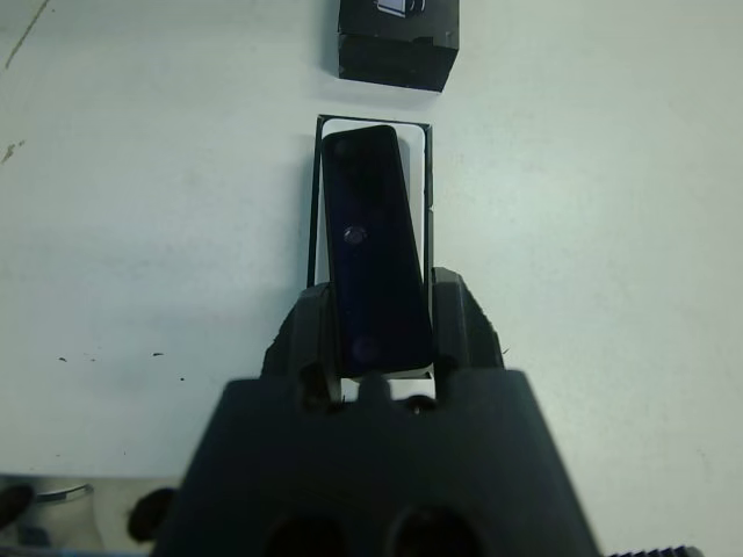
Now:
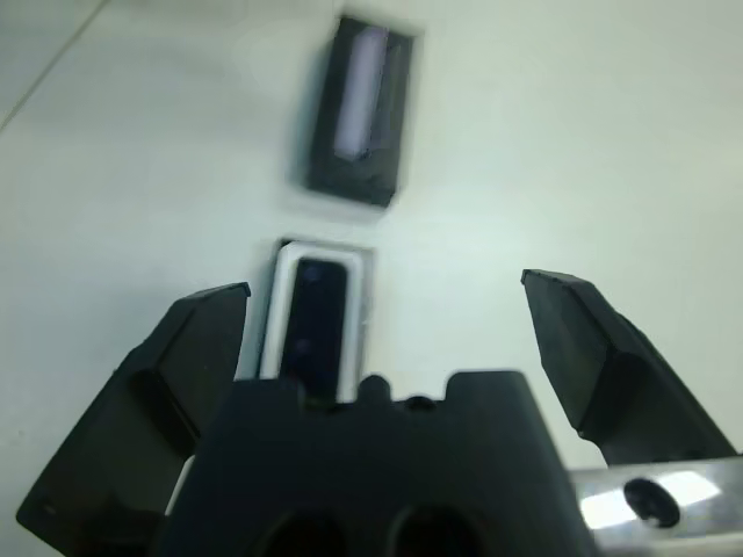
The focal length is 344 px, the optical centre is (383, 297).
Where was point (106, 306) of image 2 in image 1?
[144, 210]
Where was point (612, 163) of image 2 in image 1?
[723, 23]
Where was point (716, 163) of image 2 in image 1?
out of view
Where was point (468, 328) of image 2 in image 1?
[558, 223]
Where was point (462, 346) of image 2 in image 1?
[551, 244]
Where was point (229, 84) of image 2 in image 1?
out of view
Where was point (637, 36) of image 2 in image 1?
out of view
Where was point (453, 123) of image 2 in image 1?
out of view
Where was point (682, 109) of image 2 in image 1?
out of view
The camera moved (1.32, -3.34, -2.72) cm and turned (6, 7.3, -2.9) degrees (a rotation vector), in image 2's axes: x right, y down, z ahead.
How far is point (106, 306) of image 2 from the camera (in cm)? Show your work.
In image 1: (144, 210)
Lens distortion: small
Without the rotation = (144, 210) rotated by (-6, -7.3, 2.9) degrees = (84, 227)
Disparity in y = 227 - 306 = -79 px
Pixels from centre = 227 - 297 = -70 px
Depth = (focal length * move down - pixels from centre * move ahead) / disparity = (344 * (-3.34) - (-70) * (-2.72)) / (-79) = (-1148.96 - 190.4) / (-79) = -1339.36 / (-79) = 17.0 cm
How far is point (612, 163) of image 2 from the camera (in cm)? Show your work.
In image 1: (723, 23)
Lens distortion: too large to triangulate
Depth ≈ 27.2 cm
